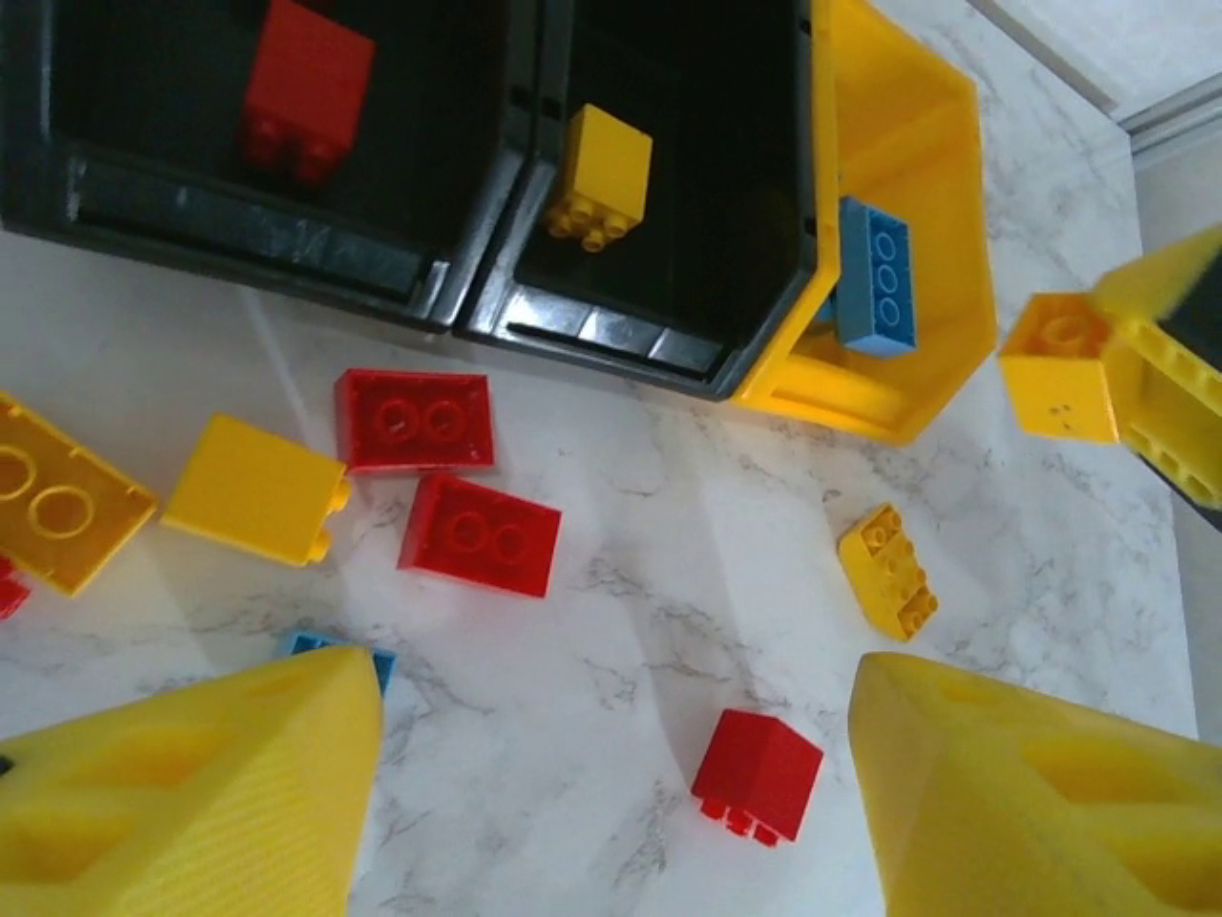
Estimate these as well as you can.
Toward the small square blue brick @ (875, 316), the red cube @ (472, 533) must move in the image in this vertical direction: up.
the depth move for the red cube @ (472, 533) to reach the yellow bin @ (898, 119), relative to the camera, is farther
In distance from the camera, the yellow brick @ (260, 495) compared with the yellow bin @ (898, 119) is closer.
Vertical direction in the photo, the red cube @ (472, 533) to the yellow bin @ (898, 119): up.
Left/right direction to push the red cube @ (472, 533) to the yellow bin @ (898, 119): right.
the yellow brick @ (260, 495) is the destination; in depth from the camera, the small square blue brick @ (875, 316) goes closer
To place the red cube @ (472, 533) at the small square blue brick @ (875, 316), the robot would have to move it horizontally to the right in the image.
